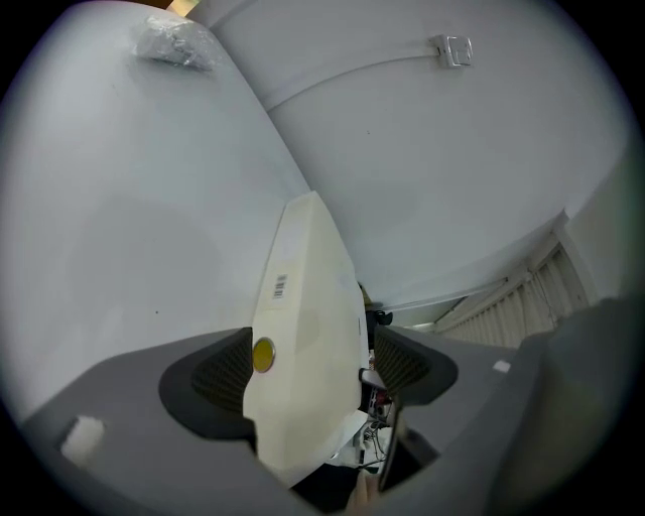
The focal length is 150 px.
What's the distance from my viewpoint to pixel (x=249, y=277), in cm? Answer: 15.9 centimetres
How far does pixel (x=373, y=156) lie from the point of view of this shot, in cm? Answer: 39.6 centimetres
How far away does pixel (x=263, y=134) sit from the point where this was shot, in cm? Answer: 24.3 centimetres
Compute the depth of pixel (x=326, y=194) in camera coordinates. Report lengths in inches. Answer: 20.0 inches
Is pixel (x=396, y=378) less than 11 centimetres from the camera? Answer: Yes
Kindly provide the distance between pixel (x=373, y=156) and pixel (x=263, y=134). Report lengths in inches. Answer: 12.4 inches
